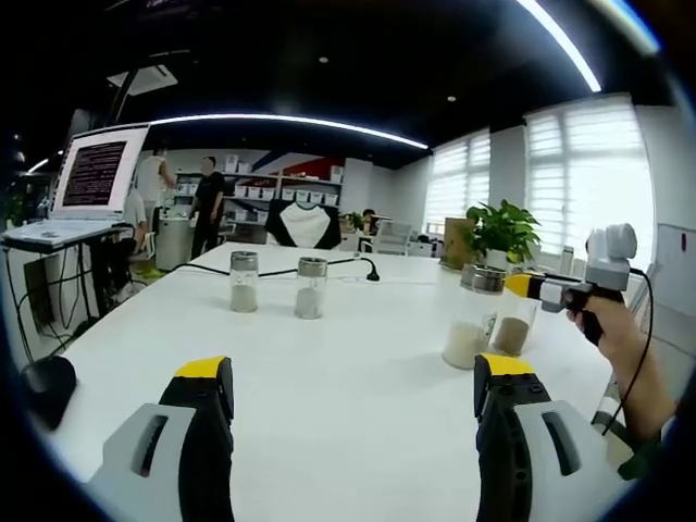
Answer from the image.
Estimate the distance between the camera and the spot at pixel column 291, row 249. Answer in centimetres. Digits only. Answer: 104
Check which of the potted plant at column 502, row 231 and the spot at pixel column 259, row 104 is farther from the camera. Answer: spot at pixel column 259, row 104
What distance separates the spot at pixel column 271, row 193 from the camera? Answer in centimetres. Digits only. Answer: 463
